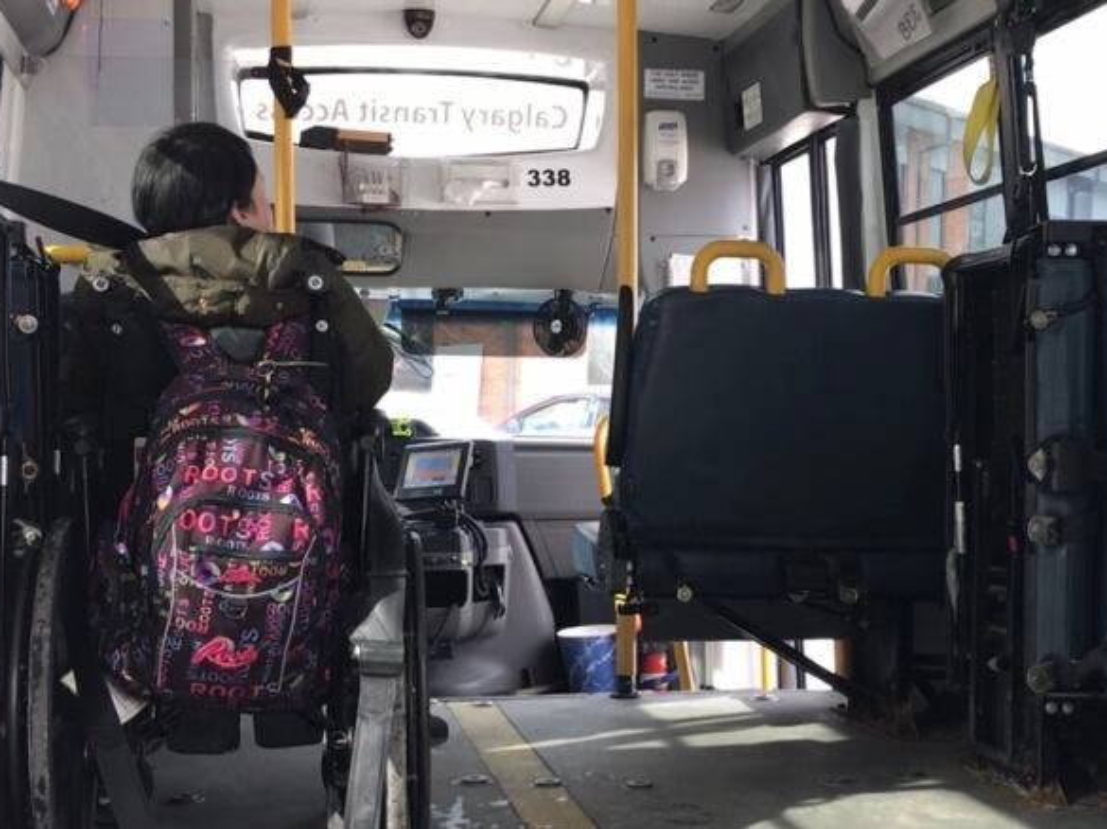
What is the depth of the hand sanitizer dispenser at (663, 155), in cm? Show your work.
Opposite edges: (665, 110), (665, 190)
Real span: about 34.5 cm
Apparent span = 190 - 110 = 80 px
Focal length: about 1340 px
Depth = focal length * real span / apparent span = 1340 * 34.5 / 80 = 577.9 cm
